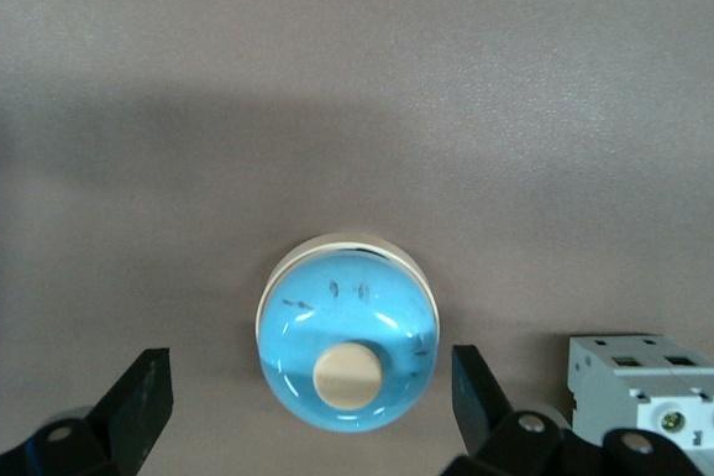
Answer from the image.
Q1. If a tool sweeps the blue bell leftward in the camera image, does the blue bell get closer to the white circuit breaker?
A1. no

Q2. From the camera's view, can you rule out the white circuit breaker being to the left of the blue bell?
A2. yes

